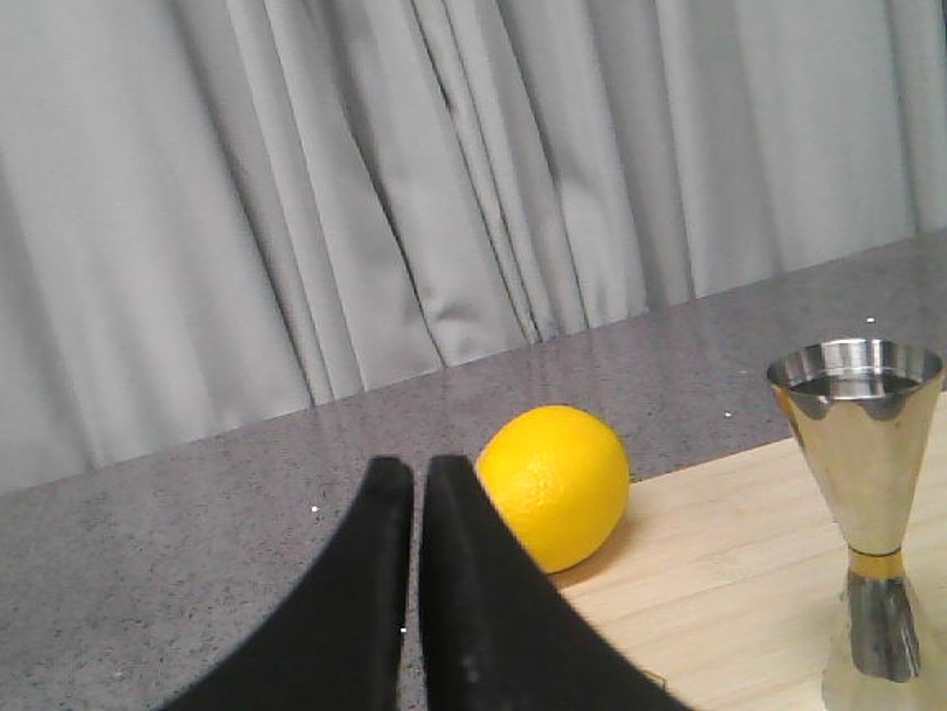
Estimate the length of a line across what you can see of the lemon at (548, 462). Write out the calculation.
Real span ≈ 6.6 cm
Edges: (515, 417), (606, 539)
Span in pixels = sqrt((606 - 515)^2 + (539 - 417)^2) = 152 px
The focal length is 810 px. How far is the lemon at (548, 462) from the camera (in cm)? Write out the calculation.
Distance = focal length * real span / span in pixels = 810 * 6.6 / 152 = 35.2 cm
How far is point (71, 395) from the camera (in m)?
0.702
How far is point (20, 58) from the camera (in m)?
0.662
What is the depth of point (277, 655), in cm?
6.8
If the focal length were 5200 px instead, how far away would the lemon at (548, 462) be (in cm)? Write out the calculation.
Distance = focal length * real span / span in pixels = 5200 * 6.6 / 152 = 225.8 cm
